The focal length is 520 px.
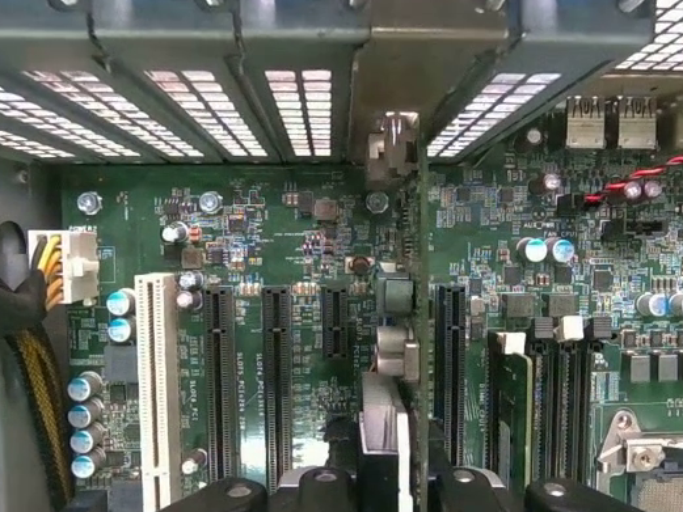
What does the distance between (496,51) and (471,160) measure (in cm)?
10.0

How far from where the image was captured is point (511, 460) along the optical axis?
0.17m

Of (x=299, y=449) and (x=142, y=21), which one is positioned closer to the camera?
(x=142, y=21)

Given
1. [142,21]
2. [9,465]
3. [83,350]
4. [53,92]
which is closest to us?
[142,21]

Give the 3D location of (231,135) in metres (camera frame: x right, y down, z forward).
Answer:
(-0.029, -0.032, 0.141)

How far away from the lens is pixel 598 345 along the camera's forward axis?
0.17 m

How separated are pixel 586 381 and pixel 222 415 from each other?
13.2cm

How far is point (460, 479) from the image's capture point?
0.10 meters

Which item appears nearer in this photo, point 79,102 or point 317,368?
point 79,102

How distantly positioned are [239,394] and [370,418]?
0.246ft

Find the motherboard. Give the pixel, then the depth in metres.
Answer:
[321,250], 0.185 metres

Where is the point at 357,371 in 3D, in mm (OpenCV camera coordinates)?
(6, 42, 185)

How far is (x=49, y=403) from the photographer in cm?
17.1

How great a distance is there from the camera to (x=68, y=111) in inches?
4.57

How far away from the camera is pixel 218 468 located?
0.597ft

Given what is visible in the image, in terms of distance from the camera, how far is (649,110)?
0.559ft

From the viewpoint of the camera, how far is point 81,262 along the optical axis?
0.17 metres

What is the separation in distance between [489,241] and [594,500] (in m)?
0.11
